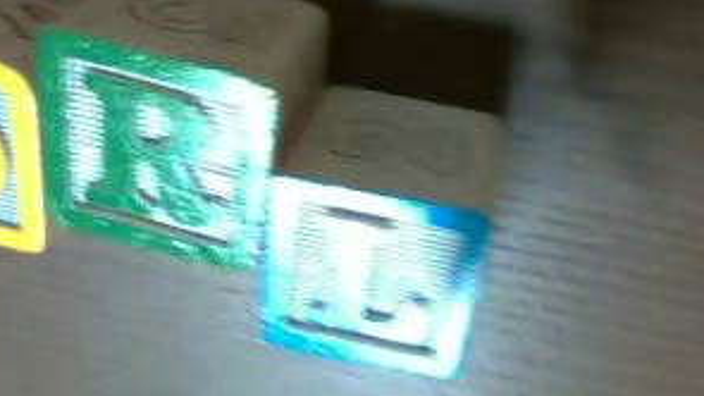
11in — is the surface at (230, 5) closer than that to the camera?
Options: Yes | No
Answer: Yes
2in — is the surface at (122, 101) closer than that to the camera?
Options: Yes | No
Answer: No
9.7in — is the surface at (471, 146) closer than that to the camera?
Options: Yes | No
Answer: Yes
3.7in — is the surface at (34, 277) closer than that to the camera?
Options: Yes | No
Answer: No
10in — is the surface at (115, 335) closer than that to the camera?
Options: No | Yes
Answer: Yes
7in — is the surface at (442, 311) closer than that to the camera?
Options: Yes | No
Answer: Yes
